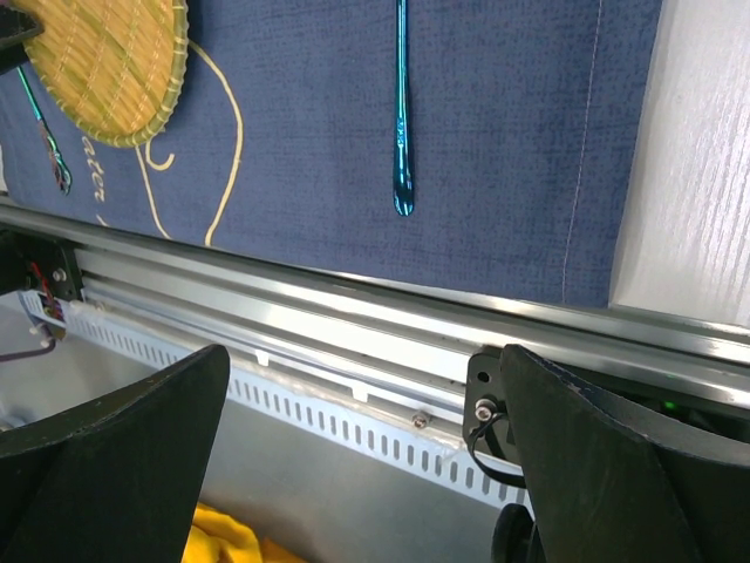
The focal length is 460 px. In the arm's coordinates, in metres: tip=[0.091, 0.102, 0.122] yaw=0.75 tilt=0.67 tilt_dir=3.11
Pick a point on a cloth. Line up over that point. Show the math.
Cloth: pixel (270, 167)
Spot straight below the gripper: (473, 248)
Gap right in the image ≈ -0.134 m
Gap up in the image ≈ 0.029 m
Image right, in the arm's axes = (cos(yaw), sin(yaw)) = (cos(0.75), sin(0.75)) = (0.732, 0.682)
Image up, in the arm's axes = (-sin(yaw), cos(yaw)) = (-0.682, 0.732)
Move = gap right × image right + gap up × image up = -0.134 × (0.732, 0.682) + 0.029 × (-0.682, 0.732) = (-0.118, -0.070) m
New position = tip + move = (0.091, 0.102) + (-0.118, -0.070) = (-0.027, 0.032) m
Length of the move = √((-0.118)² + (-0.070)²) = 0.137 m
Lined up before the move (within 0.02 m)? 0.137 ≥ 0.02, so no
